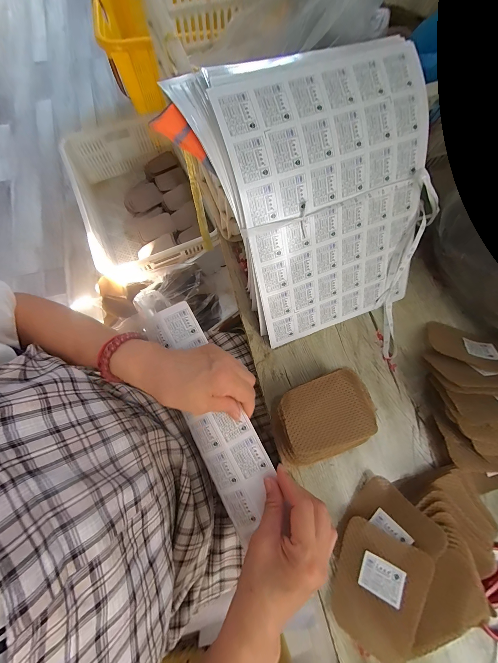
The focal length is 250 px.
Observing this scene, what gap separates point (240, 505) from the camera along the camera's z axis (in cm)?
28.2

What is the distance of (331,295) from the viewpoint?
38.7cm

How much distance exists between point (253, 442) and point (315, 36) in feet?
1.773

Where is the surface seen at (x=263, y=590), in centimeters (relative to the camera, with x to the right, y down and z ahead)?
(1.2, 21.8, 20.7)

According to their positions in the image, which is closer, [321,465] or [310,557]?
[310,557]

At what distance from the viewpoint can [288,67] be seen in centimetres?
26.9

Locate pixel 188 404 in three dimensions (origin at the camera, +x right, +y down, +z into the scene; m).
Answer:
(-0.059, 0.072, 0.241)

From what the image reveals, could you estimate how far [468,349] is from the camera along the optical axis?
1.281 ft

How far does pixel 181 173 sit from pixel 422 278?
1030mm

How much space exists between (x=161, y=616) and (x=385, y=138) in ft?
1.772

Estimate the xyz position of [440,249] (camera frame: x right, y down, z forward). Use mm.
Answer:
(315, -135, 409)

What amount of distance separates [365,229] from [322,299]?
111mm

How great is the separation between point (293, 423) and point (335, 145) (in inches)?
13.62

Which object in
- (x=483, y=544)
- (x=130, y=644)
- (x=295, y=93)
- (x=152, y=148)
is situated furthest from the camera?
(x=152, y=148)

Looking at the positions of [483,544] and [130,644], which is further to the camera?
[483,544]

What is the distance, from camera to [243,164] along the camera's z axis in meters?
0.265

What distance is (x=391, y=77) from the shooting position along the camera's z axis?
291 millimetres

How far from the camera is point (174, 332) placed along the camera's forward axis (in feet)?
1.041

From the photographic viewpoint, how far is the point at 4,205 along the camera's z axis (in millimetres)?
1244

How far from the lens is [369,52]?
0.285m

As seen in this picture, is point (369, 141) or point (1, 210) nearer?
point (369, 141)

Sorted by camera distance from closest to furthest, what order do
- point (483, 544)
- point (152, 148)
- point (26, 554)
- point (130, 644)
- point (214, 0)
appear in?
point (26, 554)
point (130, 644)
point (483, 544)
point (214, 0)
point (152, 148)

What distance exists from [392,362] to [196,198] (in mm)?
519
